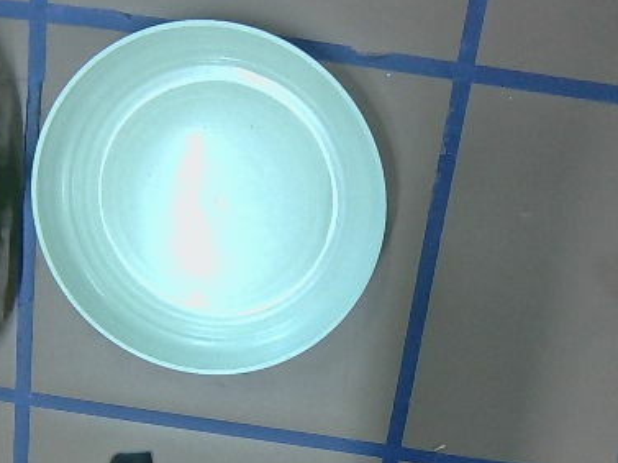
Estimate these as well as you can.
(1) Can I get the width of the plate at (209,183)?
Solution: 197 mm
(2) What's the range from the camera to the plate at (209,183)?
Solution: 440 mm
